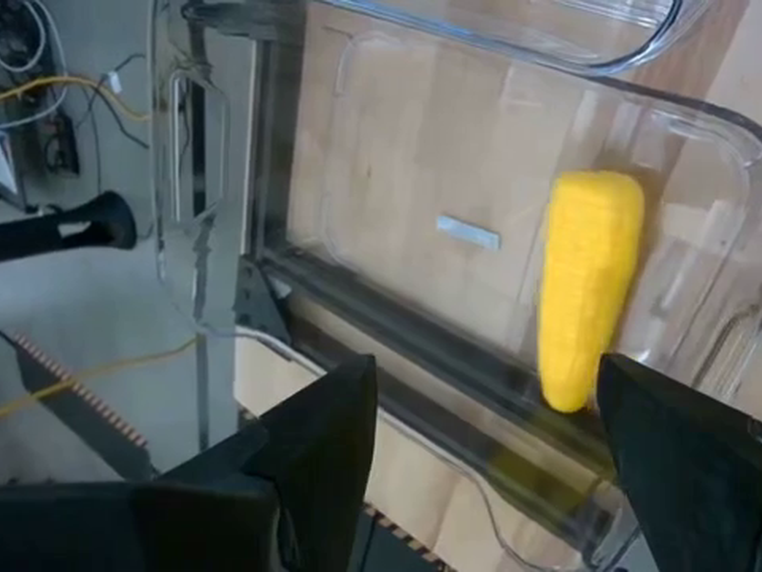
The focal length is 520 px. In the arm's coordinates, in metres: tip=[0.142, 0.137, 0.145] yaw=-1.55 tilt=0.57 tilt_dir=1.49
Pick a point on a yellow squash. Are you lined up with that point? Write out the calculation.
Yellow squash: at (586, 286)
Where the gripper would land: (649, 246)
Offset right in the picture ≈ -0.019 m
Offset up in the picture ≈ -0.016 m
Picture right, in the arm's axes = (cos(yaw), sin(yaw)) = (cos(-1.55), sin(-1.55)) = (0.021, -1.000)
Picture up, in the arm's axes = (-sin(yaw), cos(yaw)) = (1.000, 0.021)
Move = offset right × picture right + offset up × picture up = -0.019 × (0.021, -1.000) + (-0.016) × (1.000, 0.021) = (-0.016, 0.019) m
New position = tip + move = (0.142, 0.137) + (-0.016, 0.019) = (0.126, 0.156) m
Length of the move = √((-0.016)² + 0.019²) = 0.025 m
Lined up (within 0.02 m)? 0.025 ≥ 0.02, so no
